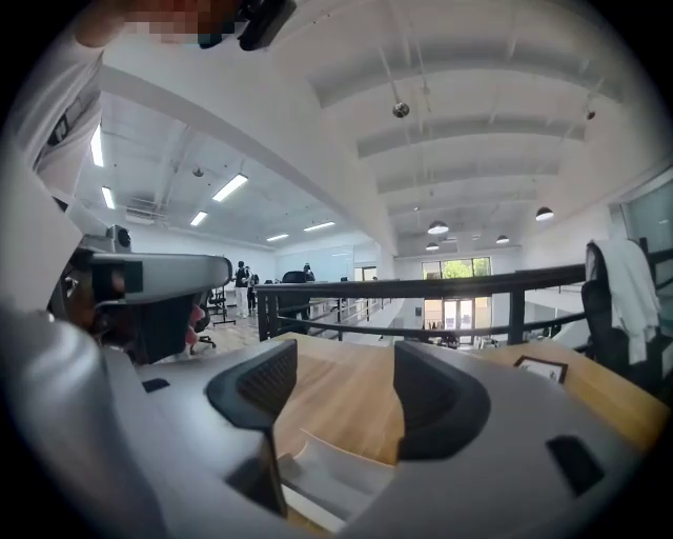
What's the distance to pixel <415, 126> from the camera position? The camera is separated from pixel <415, 126> by 222.6 cm.
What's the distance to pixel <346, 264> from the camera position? The camera is separated from pixel <346, 264> by 588.1 cm.
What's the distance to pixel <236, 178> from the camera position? The camera is separated from pixel <236, 178> by 232.0 cm.
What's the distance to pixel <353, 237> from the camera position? The camera is separated from pixel <353, 237> by 608.9 cm.
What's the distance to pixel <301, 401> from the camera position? The camera is separated from pixel <301, 401> by 29.9 cm.
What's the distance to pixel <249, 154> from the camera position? The camera is separated from pixel <249, 154> by 114.3 cm.
